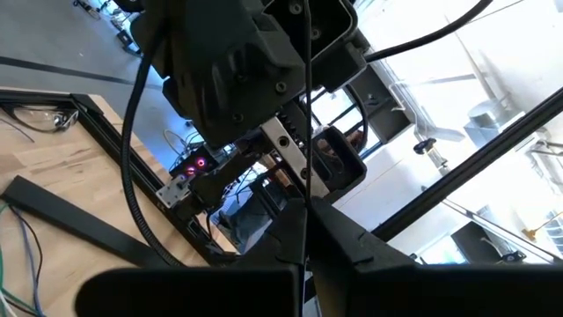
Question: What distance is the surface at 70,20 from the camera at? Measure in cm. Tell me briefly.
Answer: The range from the camera to the surface at 70,20 is 316.0 cm.

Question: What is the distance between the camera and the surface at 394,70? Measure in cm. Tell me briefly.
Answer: The surface at 394,70 sits 437.9 cm from the camera.

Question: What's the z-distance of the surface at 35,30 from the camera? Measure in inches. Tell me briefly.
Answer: Seen from the camera, the surface at 35,30 lies at a depth of 96.1 in.

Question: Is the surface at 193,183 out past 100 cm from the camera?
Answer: no

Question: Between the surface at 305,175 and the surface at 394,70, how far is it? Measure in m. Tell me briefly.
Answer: The 3D distance between the surface at 394,70 and the surface at 305,175 comes to 4.772 m.

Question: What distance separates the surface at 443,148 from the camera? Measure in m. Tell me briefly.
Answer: Relative to the camera, the surface at 443,148 sits at a depth of 4.287 m.

